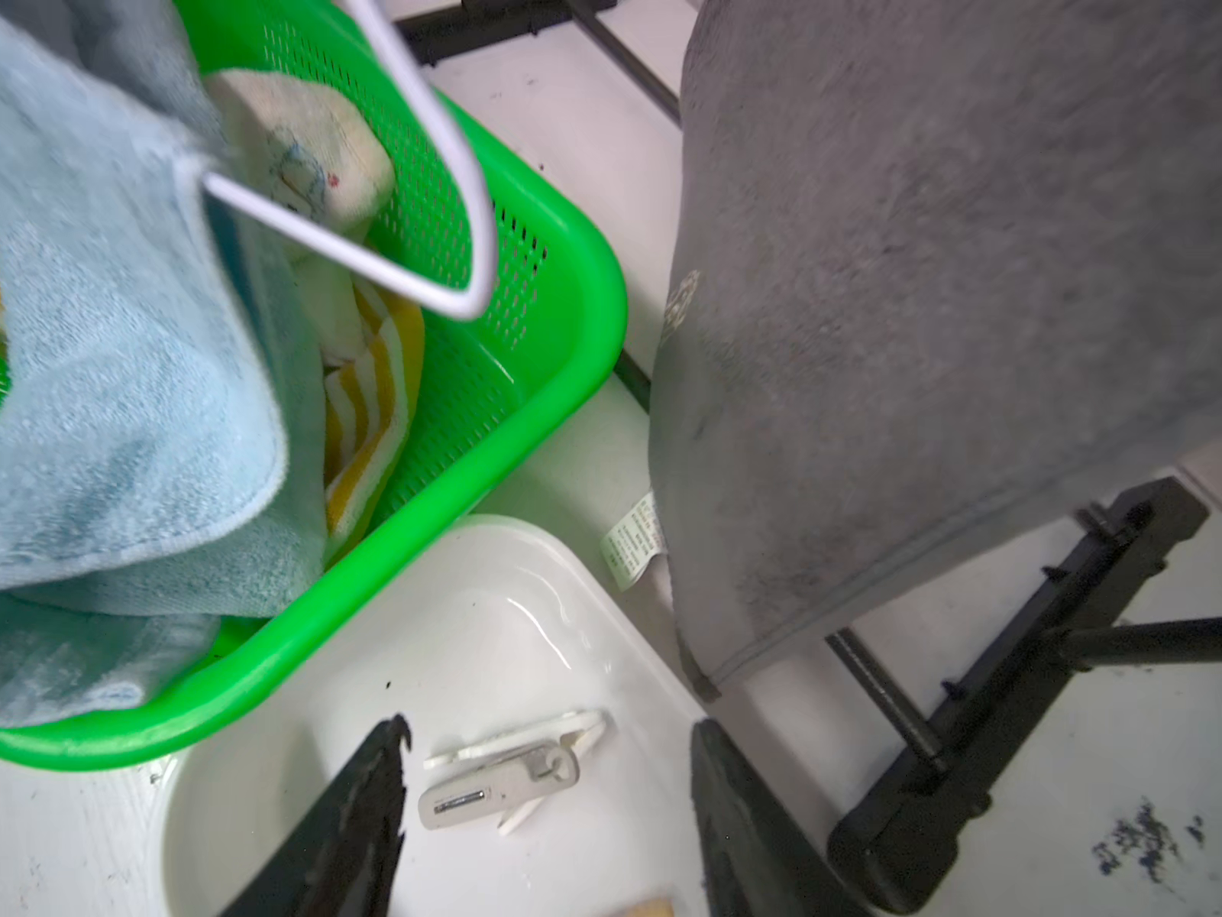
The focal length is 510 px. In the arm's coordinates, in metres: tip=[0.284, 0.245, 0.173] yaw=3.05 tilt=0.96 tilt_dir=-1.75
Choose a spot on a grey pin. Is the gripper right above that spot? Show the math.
Grey pin: at (499, 785)
Going straight down, the gripper lands at: (506, 748)
Gap right in the picture ≈ -0.003 m
Gap up in the picture ≈ -0.011 m
Picture right, in the arm's axes = (cos(yaw), sin(yaw)) = (cos(3.05), sin(3.05)) = (-0.996, 0.091)
Picture up, in the arm's axes = (-sin(yaw), cos(yaw)) = (-0.091, -0.996)
Move = gap right × picture right + gap up × picture up = -0.003 × (-0.996, 0.091) + (-0.011) × (-0.091, -0.996) = (0.004, 0.011) m
Target = tip + move = (0.284, 0.245) + (0.004, 0.011) = (0.288, 0.256) m
Distance to move = √(0.004² + 0.011²) = 0.012 m
Lined up (within 0.02 m)? 0.012 < 0.02, so yes
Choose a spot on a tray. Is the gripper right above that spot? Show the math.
Tray: at (452, 617)
Going straight down, the gripper lands at: (506, 748)
Gap right in the picture ≈ -0.028 m
Gap up in the picture ≈ 0.052 m
Picture right, in the arm's axes = (cos(yaw), sin(yaw)) = (cos(3.05), sin(3.05)) = (-0.996, 0.091)
Picture up, in the arm's axes = (-sin(yaw), cos(yaw)) = (-0.091, -0.996)
Move = gap right × picture right + gap up × picture up = -0.028 × (-0.996, 0.091) + 0.052 × (-0.091, -0.996) = (0.023, -0.054) m
Target = tip + move = (0.284, 0.245) + (0.023, -0.054) = (0.307, 0.191) m
Distance to move = √(0.023² + (-0.054)²) = 0.059 m
Lined up (within 0.02 m)? 0.059 ≥ 0.02, so no
